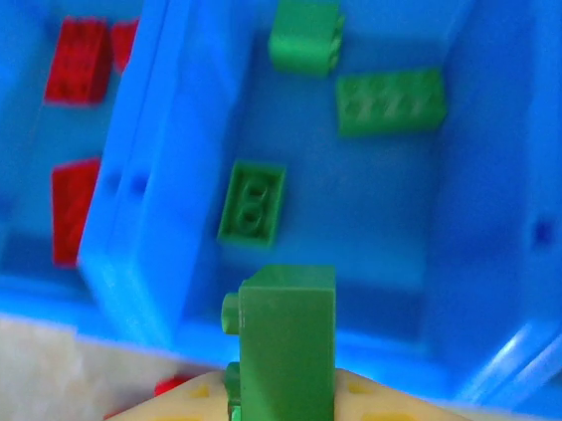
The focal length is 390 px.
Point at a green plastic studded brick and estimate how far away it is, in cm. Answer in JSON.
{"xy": [401, 102], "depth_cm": 23.4}
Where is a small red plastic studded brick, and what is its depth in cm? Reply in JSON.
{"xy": [83, 60], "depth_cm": 26.3}
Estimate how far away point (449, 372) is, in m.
0.17
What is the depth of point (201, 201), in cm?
20.2
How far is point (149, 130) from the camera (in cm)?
14.9
